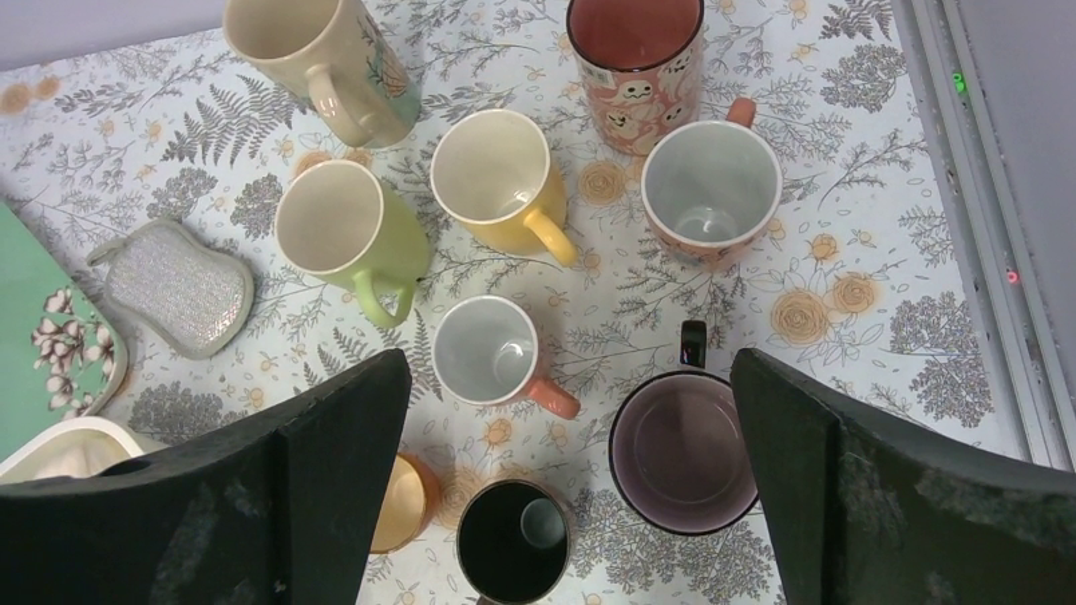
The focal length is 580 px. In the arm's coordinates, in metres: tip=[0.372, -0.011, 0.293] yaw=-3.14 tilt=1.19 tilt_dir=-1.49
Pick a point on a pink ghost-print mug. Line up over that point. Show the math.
Pink ghost-print mug: at (636, 8)
Where the gripper would land: (645, 431)
Gap right in the picture: about 0.010 m
Gap up in the picture: about 0.284 m
Picture right, in the arm's axes = (cos(yaw), sin(yaw)) = (cos(-3.14), sin(-3.14)) = (-1.000, -0.002)
Picture up, in the arm's axes = (-sin(yaw), cos(yaw)) = (0.002, -1.000)
Move = gap right * picture right + gap up * picture up = 0.010 * (-1.000, -0.002) + 0.284 * (0.002, -1.000) = (-0.009, -0.284) m
New position = tip + move = (0.372, -0.011) + (-0.009, -0.284) = (0.363, -0.295) m
Distance to move = sqrt((-0.009)^2 + (-0.284)^2) = 0.284 m
Lined up before moving (within 0.02 m)? 0.284 >= 0.02, so no
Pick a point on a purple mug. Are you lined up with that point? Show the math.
Purple mug: at (679, 457)
Where the gripper would land: (645, 431)
Gap right in the picture: about 0.021 m
Gap up in the picture: about -0.017 m
Picture right, in the arm's axes = (cos(yaw), sin(yaw)) = (cos(-3.14), sin(-3.14)) = (-1.000, -0.002)
Picture up, in the arm's axes = (-sin(yaw), cos(yaw)) = (0.002, -1.000)
Move = gap right * picture right + gap up * picture up = 0.021 * (-1.000, -0.002) + (-0.017) * (0.002, -1.000) = (-0.021, 0.017) m
New position = tip + move = (0.372, -0.011) + (-0.021, 0.017) = (0.351, 0.006) m
Distance to move = sqrt((-0.021)^2 + 0.017^2) = 0.027 m
Lined up (within 0.02 m)? 0.027 >= 0.02, so no
